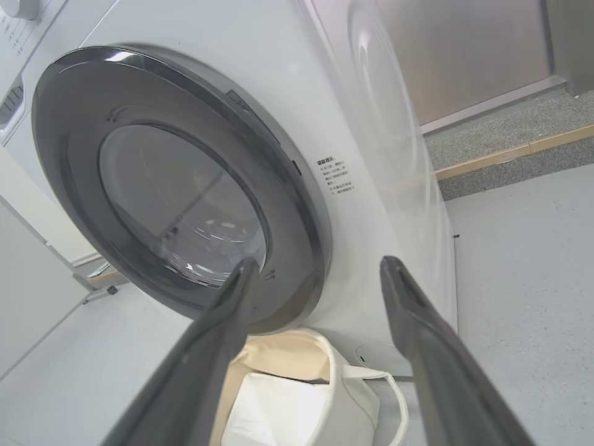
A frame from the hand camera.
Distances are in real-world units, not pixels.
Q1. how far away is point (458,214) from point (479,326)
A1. About 41.4 centimeters

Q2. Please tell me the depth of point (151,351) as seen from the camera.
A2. About 120.6 centimeters

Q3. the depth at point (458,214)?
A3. About 90.8 centimeters

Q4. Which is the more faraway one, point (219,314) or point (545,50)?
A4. Point (545,50)

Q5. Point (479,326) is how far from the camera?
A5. About 59.4 centimeters

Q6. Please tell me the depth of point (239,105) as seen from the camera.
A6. About 32.5 centimeters

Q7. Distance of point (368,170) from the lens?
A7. About 34.7 centimeters

